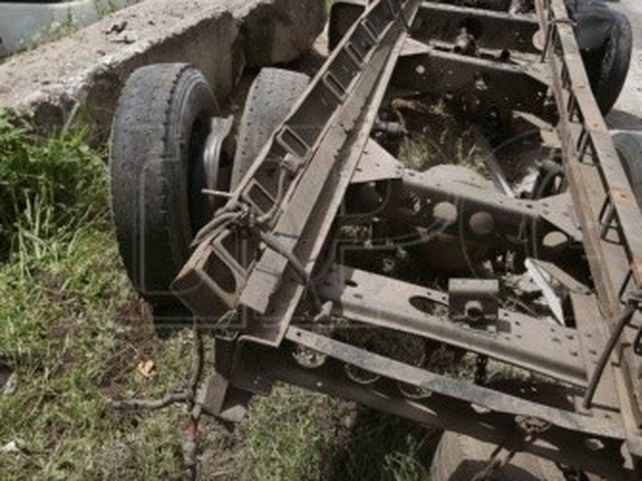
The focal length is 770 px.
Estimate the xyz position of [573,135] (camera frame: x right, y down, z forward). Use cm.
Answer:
(122, -51, 363)

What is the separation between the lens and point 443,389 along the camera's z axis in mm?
1989

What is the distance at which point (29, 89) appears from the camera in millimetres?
4291

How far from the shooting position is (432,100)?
582 centimetres

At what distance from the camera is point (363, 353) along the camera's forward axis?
2.05 m

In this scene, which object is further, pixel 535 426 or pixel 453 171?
pixel 453 171

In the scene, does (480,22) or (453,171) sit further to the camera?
(480,22)

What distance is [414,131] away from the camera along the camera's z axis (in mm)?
5605

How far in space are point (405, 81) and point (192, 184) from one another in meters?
2.07

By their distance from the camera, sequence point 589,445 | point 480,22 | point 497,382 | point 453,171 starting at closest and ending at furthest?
point 589,445 < point 497,382 < point 453,171 < point 480,22

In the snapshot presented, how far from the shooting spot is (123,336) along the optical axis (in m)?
3.44

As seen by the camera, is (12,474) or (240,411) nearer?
(240,411)

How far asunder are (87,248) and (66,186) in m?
0.45

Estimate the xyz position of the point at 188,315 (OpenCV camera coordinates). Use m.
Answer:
(-0.60, 0.34, 3.60)

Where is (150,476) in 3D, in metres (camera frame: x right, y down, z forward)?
(-0.58, 0.81, 2.72)

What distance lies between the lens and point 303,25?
23.7 feet

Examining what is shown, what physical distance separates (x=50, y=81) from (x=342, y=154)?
79.6 inches

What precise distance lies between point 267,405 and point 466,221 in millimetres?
1090

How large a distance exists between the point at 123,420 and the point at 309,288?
44.8 inches

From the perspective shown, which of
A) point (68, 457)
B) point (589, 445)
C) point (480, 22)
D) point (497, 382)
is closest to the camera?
point (589, 445)

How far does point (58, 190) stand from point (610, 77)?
442 cm

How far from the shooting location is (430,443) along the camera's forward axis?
277 cm

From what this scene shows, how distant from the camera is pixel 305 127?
10.7ft
